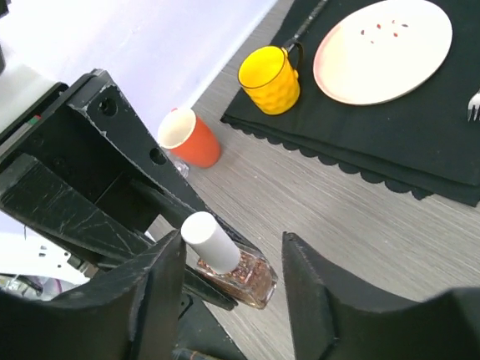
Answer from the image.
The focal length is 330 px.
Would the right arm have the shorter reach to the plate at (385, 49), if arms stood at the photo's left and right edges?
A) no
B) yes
B
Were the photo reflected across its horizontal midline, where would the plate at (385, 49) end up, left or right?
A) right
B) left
A
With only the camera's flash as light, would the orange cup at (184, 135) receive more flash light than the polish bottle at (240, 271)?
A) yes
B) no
B
